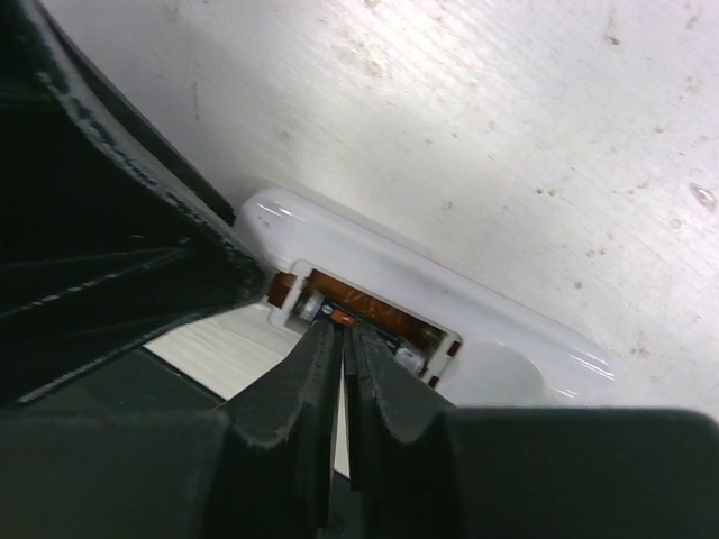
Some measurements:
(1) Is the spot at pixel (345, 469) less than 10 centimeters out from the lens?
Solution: No.
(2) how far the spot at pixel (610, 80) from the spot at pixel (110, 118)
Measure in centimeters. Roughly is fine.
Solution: 14 centimeters.
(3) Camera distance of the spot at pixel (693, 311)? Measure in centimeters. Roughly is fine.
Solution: 16 centimeters.
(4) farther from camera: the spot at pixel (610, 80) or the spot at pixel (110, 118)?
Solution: The spot at pixel (610, 80).
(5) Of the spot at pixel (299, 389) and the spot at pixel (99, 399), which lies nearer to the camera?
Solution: The spot at pixel (299, 389).
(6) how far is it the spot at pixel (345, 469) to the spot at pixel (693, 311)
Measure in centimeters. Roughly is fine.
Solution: 14 centimeters.
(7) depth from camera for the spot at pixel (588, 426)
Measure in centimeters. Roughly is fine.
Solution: 3 centimeters.
